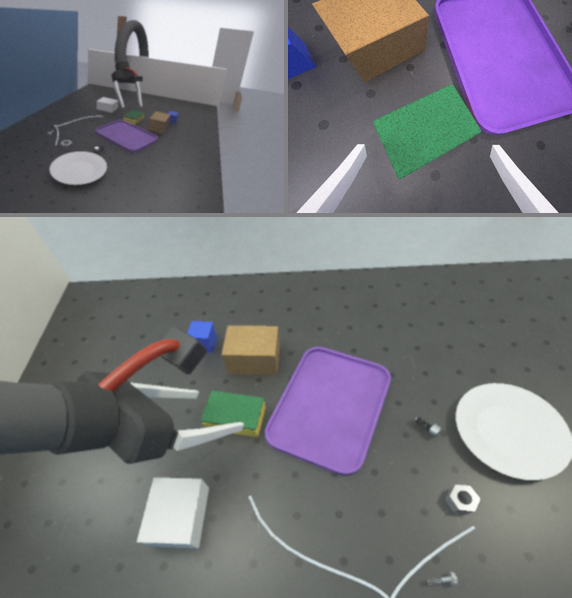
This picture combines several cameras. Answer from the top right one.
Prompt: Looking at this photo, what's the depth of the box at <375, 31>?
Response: 13.4 centimeters from the camera.

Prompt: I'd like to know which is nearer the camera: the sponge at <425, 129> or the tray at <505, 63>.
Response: Should be the sponge.

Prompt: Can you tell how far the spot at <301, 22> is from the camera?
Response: Roughly 19.0 centimeters.

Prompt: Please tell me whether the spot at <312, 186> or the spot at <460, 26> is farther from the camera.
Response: The spot at <460, 26> is more distant.

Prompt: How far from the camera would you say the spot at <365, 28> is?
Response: About 13.4 centimeters from the camera.

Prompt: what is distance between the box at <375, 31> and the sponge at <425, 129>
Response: It's about 10.0 centimeters.

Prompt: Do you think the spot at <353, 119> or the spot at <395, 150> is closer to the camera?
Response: The spot at <395, 150> is closer.

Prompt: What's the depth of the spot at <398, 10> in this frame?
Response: About 14.4 centimeters from the camera.

